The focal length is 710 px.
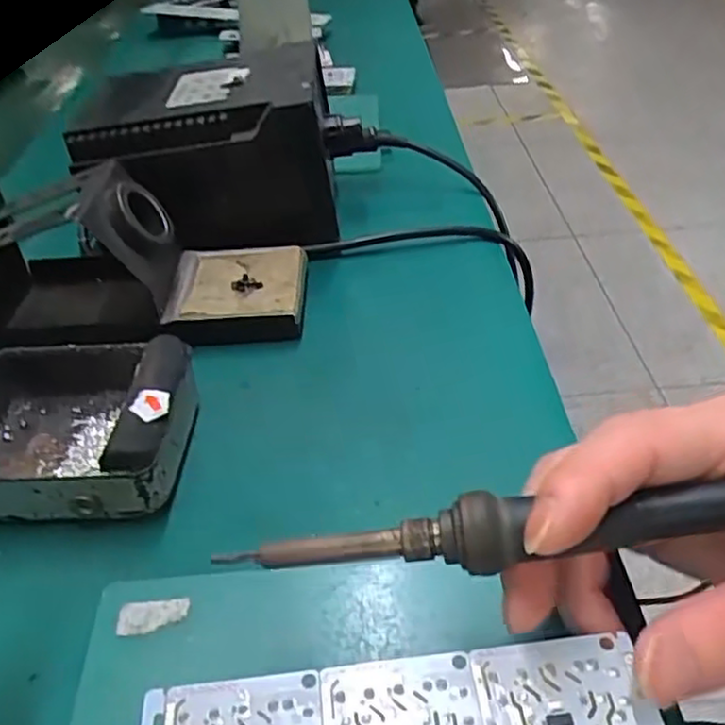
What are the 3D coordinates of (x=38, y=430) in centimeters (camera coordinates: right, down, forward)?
(-14.6, 3.1, 31.8)

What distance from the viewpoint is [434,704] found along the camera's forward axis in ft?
0.624

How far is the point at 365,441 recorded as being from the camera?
12.06 inches

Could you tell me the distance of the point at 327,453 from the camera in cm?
30.1

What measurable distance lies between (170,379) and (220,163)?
0.488 ft

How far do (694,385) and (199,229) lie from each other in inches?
48.44

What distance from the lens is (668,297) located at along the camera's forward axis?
170.5 centimetres

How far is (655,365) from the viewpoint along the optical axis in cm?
140.7

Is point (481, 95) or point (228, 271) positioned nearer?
point (228, 271)

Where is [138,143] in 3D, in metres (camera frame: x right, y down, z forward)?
(-0.119, -0.116, 0.377)

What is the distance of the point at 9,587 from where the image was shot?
25.9 cm

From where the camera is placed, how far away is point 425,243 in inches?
16.51

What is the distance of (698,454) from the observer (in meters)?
0.190

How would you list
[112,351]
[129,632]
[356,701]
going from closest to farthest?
[356,701], [129,632], [112,351]

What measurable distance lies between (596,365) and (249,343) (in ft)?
3.929

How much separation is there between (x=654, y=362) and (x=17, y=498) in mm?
1354

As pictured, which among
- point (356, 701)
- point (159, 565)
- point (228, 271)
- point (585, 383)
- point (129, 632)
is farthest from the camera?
point (585, 383)

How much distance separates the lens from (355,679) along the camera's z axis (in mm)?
196

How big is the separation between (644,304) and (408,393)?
60.24 inches

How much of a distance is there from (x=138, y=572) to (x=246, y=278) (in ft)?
0.588

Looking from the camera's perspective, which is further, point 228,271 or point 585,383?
point 585,383

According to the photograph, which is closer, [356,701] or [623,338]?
[356,701]

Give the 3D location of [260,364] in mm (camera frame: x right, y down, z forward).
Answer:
(-50, 1, 348)
